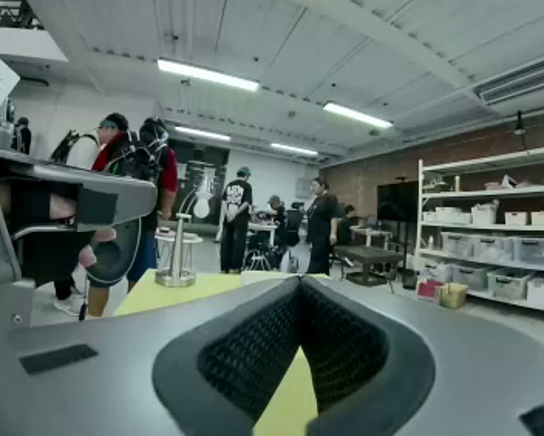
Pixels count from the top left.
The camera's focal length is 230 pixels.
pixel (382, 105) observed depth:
329.4 centimetres
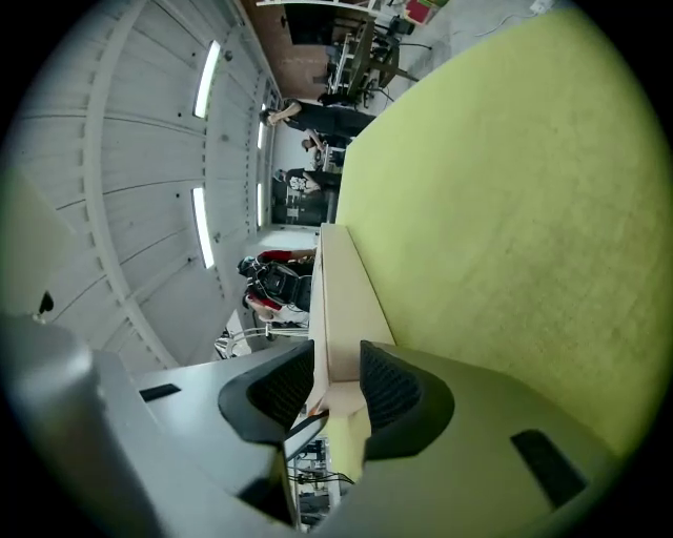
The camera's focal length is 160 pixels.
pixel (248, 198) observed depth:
421.9 centimetres
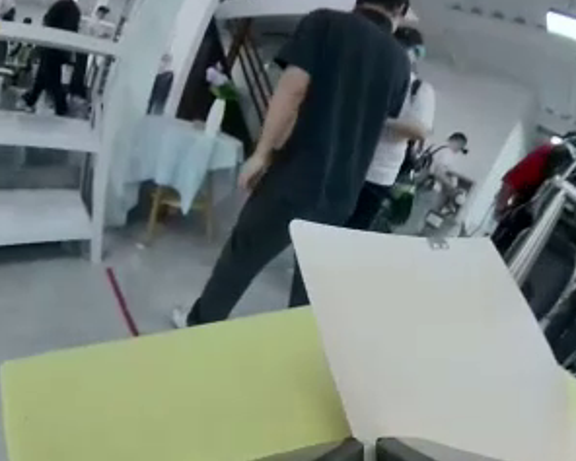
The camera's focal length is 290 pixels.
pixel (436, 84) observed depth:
396.5 centimetres
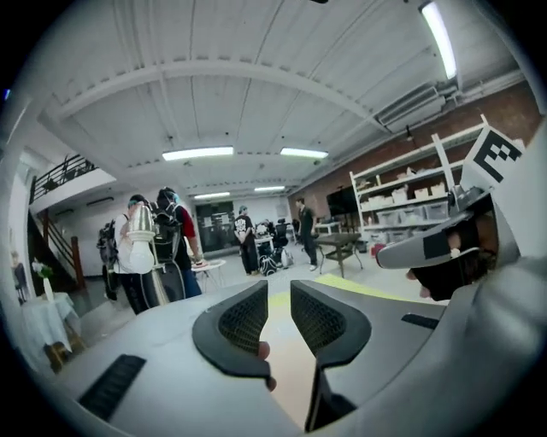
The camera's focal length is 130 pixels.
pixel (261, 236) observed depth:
336.6 centimetres
